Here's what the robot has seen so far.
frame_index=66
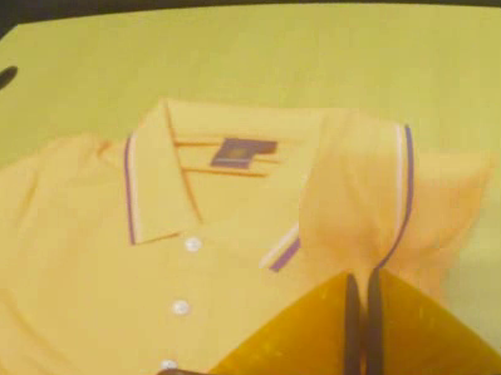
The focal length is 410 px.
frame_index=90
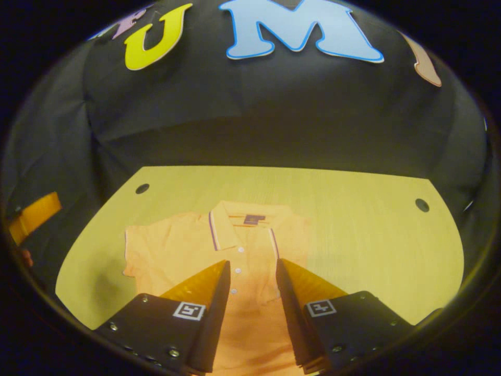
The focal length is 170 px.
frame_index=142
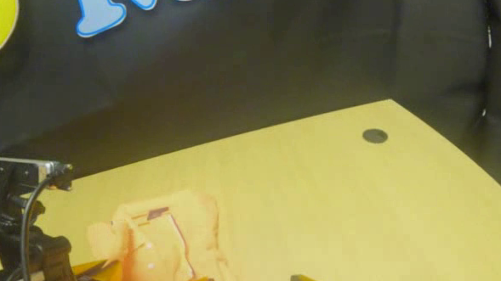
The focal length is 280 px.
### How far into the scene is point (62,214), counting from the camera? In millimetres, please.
503 mm

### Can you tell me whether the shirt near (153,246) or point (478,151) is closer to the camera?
the shirt near (153,246)

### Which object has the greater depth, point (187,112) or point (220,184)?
point (187,112)

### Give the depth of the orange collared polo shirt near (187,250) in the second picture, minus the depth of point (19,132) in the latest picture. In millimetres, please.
-240 mm

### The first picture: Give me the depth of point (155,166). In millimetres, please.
282 mm

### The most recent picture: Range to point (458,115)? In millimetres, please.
560 mm

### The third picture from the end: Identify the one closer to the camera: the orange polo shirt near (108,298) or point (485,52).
the orange polo shirt near (108,298)

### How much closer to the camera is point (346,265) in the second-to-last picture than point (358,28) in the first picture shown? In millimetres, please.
127 mm

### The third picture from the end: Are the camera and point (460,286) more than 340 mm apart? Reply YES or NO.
NO

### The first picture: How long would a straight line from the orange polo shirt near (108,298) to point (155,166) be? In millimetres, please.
109 mm

